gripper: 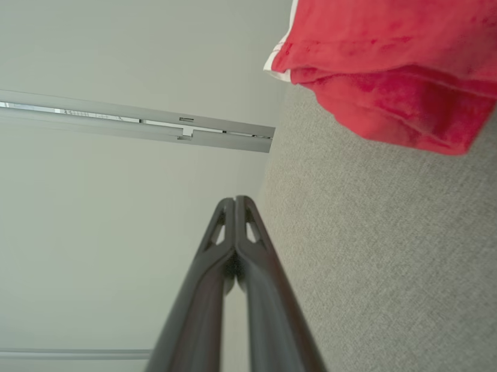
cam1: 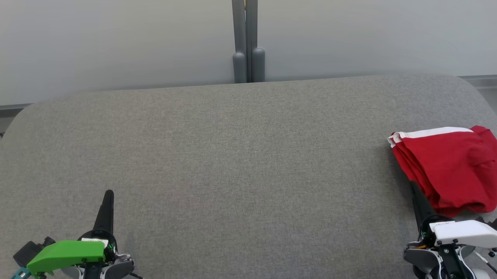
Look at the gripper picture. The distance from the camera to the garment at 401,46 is 0.092m.
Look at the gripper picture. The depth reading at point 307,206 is 0.287m.
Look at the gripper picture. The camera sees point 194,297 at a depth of 0.064m.
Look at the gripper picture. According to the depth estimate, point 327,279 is 0.241m from the camera.
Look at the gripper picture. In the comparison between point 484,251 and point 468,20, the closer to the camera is point 468,20.
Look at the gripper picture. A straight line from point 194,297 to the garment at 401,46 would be 0.093m long.
